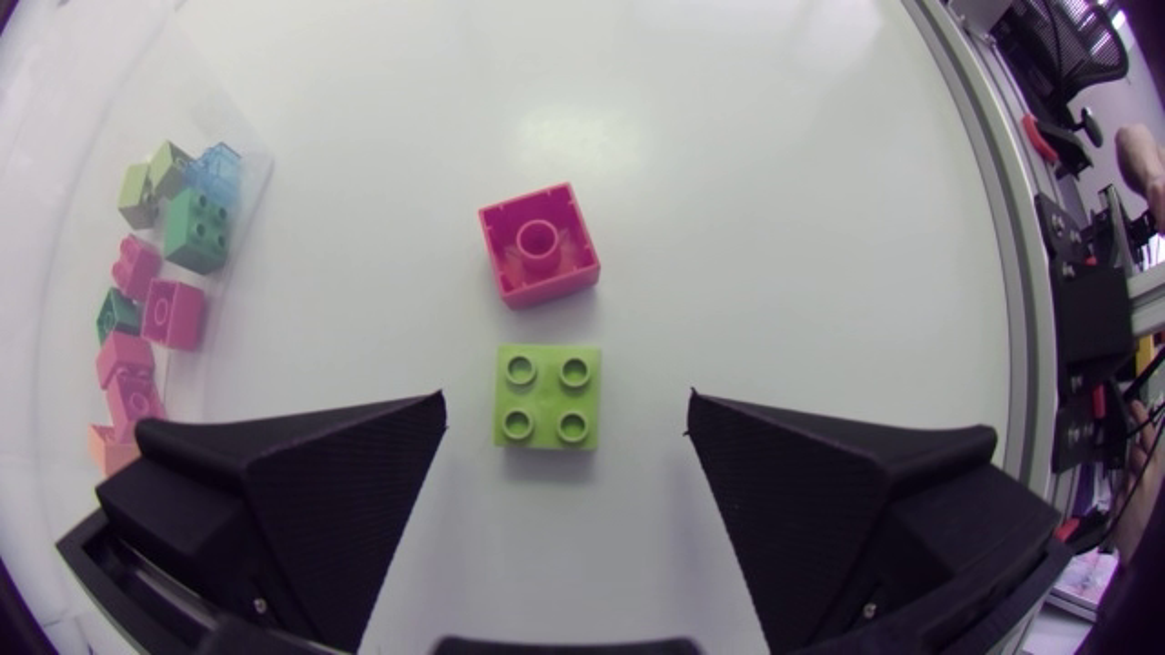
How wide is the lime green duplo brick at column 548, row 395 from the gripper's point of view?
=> roughly 0.03 m
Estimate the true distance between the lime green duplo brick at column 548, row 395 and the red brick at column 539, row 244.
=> roughly 0.05 m
